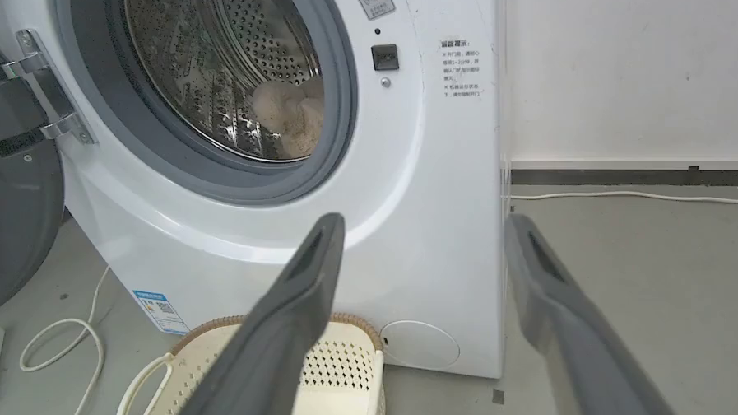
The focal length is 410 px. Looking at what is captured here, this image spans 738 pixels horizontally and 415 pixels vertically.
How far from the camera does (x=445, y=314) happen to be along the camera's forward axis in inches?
19.62

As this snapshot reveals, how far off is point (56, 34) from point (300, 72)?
13.63 inches

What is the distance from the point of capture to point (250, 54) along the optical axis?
0.664 m

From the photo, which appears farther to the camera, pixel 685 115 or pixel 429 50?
pixel 685 115

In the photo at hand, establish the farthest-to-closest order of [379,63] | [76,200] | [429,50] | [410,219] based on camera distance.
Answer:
[76,200], [410,219], [379,63], [429,50]

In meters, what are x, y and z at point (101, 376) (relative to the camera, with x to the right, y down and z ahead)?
(-0.477, 0.302, 0.758)

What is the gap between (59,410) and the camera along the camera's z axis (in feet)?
2.349

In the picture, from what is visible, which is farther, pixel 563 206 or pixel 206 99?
pixel 563 206

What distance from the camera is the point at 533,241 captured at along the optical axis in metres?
0.096

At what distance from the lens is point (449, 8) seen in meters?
0.292

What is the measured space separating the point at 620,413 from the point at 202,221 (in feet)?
1.865

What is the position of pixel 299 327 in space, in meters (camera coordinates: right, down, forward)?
(-0.014, 0.024, 0.082)

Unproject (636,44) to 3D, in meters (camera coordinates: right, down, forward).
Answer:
(0.501, -0.309, 0.697)

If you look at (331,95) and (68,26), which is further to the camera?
(68,26)

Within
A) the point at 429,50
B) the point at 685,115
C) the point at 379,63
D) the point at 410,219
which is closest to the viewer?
the point at 429,50

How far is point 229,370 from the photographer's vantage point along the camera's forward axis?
6.9cm

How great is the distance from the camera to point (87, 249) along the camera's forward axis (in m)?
1.119

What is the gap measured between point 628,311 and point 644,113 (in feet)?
1.365

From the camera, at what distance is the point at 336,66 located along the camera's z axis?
14.50 inches

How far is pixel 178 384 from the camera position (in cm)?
56.3

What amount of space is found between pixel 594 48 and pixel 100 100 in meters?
0.802

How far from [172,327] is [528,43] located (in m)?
0.852

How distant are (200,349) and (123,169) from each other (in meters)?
0.265
